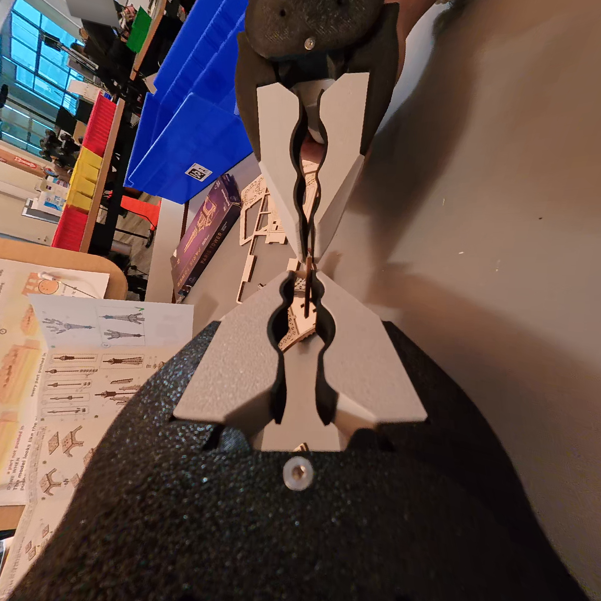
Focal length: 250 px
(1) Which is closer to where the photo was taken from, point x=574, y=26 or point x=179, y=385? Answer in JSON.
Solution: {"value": "point x=179, y=385"}
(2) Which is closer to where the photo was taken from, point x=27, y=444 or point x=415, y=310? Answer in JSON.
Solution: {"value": "point x=415, y=310"}
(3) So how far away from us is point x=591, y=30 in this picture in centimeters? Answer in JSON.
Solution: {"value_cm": 13.8}
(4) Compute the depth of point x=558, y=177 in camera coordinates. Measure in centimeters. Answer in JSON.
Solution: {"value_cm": 13.4}
